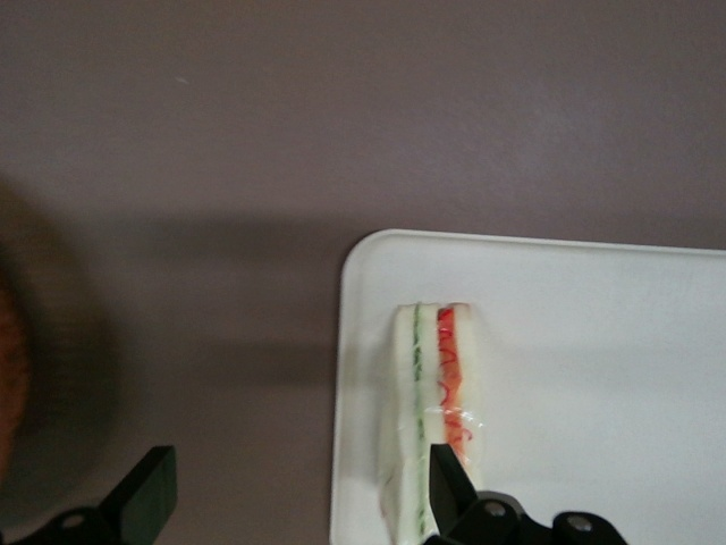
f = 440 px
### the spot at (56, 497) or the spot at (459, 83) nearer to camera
spot at (459, 83)

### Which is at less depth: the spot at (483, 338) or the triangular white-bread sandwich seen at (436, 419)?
triangular white-bread sandwich seen at (436, 419)

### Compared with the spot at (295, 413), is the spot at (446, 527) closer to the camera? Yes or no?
Yes

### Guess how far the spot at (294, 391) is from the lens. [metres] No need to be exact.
0.32

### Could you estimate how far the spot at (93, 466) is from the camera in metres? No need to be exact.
0.34

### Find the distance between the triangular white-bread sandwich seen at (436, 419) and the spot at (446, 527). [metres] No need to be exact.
0.14

